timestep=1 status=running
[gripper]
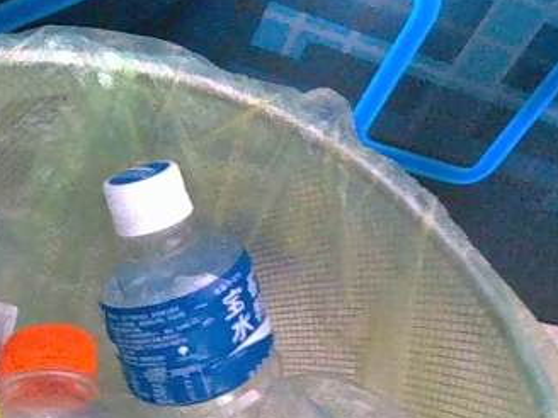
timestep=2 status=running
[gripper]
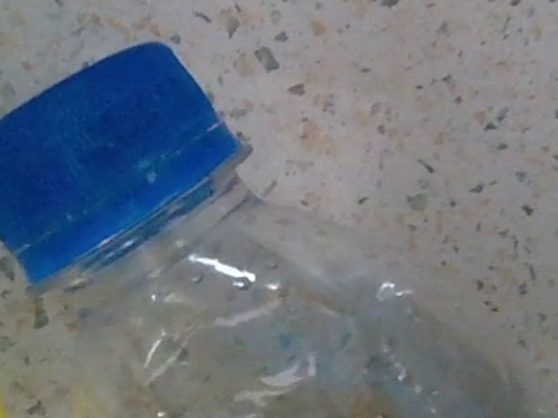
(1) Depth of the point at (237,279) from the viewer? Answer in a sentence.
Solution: The point at (237,279) lies at roughly 11.4 cm from the camera.
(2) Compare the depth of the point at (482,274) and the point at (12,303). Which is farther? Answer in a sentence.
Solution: For the point at (482,274) versus the point at (12,303), the deeper object is the point at (482,274).
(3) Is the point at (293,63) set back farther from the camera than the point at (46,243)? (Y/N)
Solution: Y.
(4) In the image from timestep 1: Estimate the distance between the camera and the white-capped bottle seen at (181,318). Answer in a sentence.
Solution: Relative to the camera, the white-capped bottle seen at (181,318) sits at a depth of 25.1 cm.
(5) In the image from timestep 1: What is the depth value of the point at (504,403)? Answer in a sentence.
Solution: Judging by eye, the point at (504,403) is 24.4 cm from the camera.
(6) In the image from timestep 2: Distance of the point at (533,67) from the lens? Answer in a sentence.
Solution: The estimated depth of the point at (533,67) from the camera is 13.8 cm.
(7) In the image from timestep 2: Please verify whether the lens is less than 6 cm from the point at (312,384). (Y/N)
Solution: N.
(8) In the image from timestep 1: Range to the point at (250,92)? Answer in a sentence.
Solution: The point at (250,92) is at a depth of 27.6 cm.
